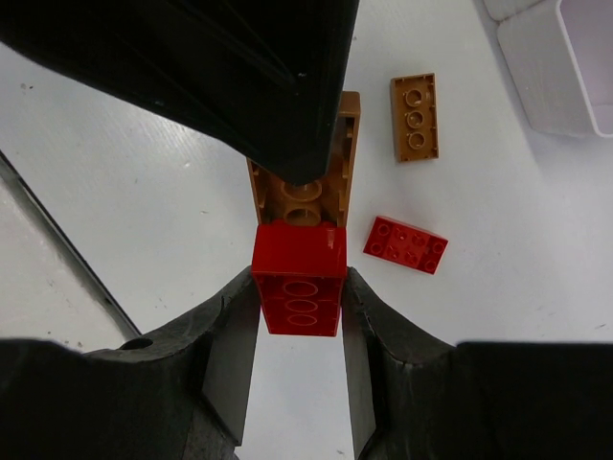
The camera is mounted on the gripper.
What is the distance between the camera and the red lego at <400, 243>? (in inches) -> 12.0
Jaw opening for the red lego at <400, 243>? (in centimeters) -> 3.2
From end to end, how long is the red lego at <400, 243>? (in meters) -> 0.062
